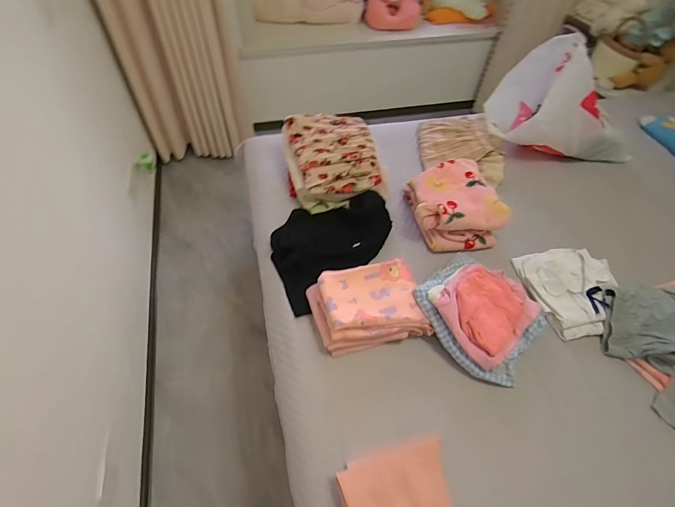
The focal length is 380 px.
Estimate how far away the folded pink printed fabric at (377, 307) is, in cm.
92.2
